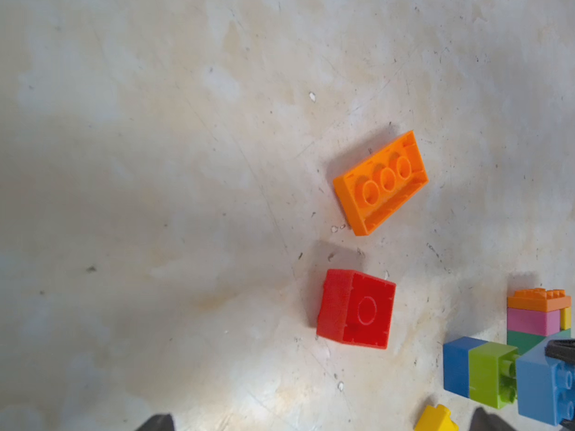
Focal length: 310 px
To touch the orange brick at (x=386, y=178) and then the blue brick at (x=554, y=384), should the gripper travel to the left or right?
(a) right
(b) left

(a)

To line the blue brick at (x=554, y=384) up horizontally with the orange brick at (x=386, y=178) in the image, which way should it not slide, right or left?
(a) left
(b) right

(b)

